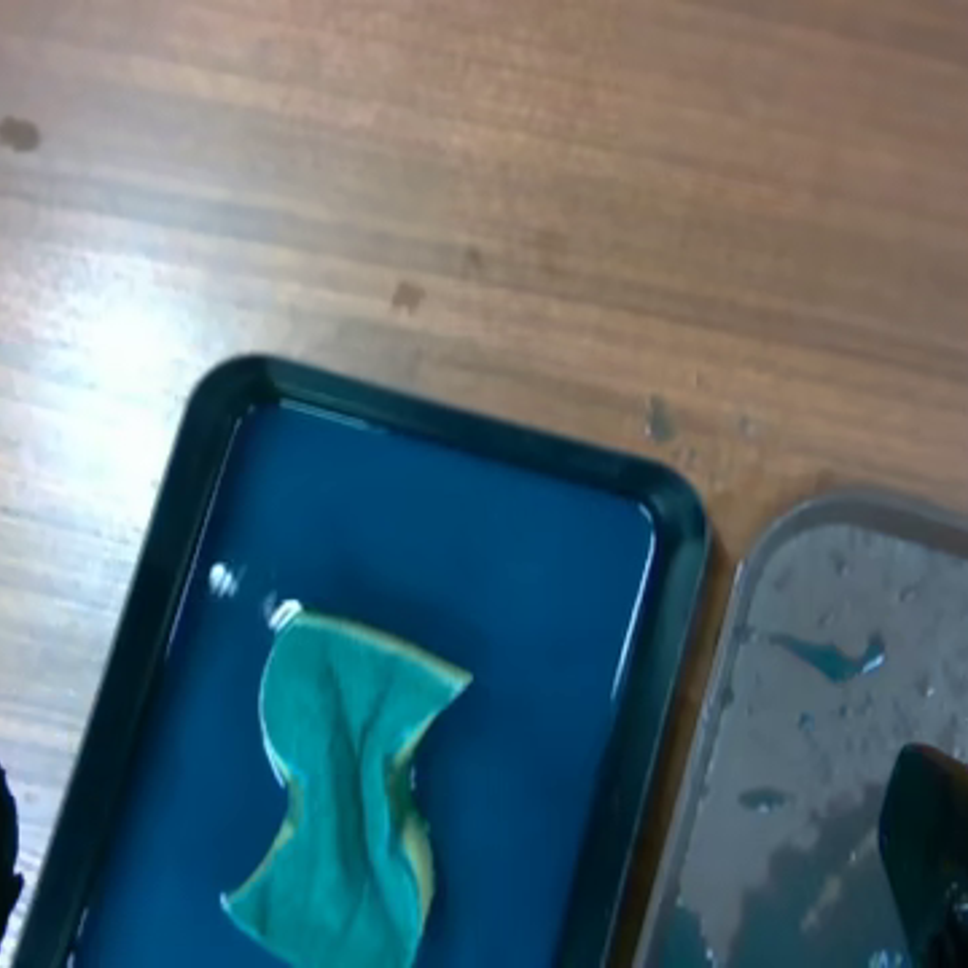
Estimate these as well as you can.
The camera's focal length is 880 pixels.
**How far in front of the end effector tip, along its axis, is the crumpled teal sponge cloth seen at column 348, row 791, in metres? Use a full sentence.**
The axial distance from the jaws to the crumpled teal sponge cloth seen at column 348, row 791 is 0.150 metres.

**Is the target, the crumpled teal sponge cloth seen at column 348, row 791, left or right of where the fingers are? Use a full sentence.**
The crumpled teal sponge cloth seen at column 348, row 791 is positioned to the gripper's left.

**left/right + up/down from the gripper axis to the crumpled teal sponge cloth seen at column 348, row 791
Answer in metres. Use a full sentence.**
The alignment correction needed for the crumpled teal sponge cloth seen at column 348, row 791 in the gripper's frame is 0.035 metres to the left and 0.152 metres down.

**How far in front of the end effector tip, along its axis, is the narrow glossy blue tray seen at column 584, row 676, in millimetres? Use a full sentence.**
For the fingertips to be even with the narrow glossy blue tray seen at column 584, row 676, the arm must advance 195 millimetres.

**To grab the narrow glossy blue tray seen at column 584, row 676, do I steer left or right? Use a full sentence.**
The narrow glossy blue tray seen at column 584, row 676 lies to the gripper's right.

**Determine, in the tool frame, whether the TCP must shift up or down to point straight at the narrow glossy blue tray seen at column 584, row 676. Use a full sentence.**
In gripper coordinates, pointing straight at the narrow glossy blue tray seen at column 584, row 676 requires the gripper to move down.

